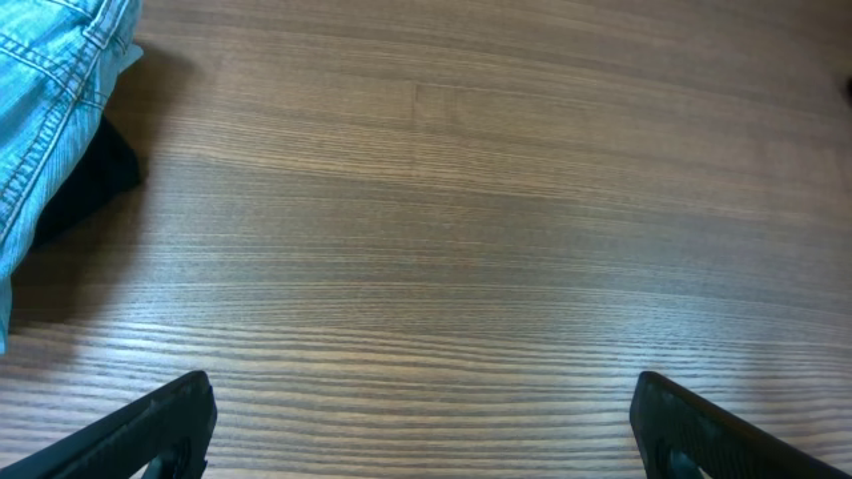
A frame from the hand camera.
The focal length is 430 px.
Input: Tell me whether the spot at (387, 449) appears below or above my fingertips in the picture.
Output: In the picture, the spot at (387, 449) is below the fingertips.
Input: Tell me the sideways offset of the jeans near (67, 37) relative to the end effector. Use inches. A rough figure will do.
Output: 8 inches left to line up with the jeans near (67, 37).
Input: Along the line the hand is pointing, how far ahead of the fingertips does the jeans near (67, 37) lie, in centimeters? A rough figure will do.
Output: The jeans near (67, 37) is 21 centimeters ahead.
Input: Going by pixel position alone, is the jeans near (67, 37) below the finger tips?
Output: No.
